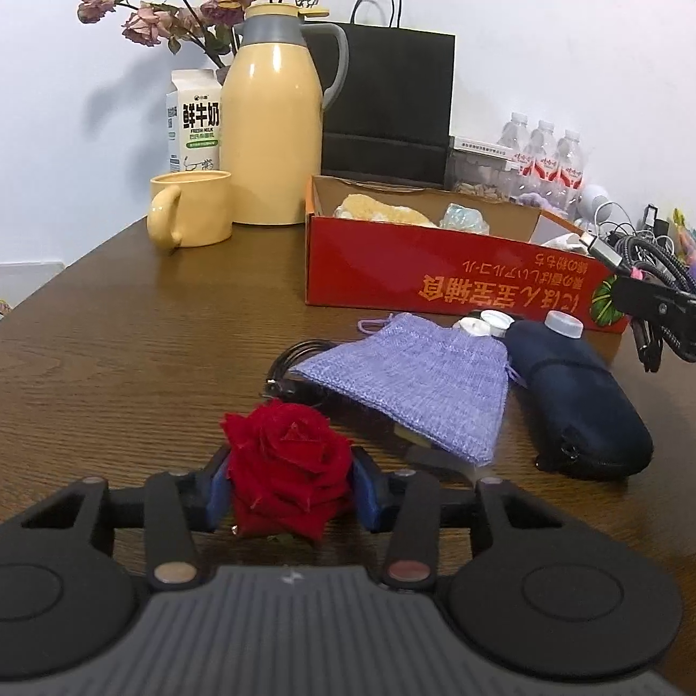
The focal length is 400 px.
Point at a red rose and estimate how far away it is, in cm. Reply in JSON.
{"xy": [286, 455], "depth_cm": 12.7}
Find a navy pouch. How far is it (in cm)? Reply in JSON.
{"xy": [575, 396], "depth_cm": 17.4}
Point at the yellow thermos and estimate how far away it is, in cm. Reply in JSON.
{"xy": [275, 134], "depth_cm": 43.8}
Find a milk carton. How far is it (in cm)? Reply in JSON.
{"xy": [192, 123], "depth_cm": 51.1}
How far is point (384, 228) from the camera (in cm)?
26.4
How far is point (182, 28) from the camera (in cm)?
43.7
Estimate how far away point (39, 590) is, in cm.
4.6
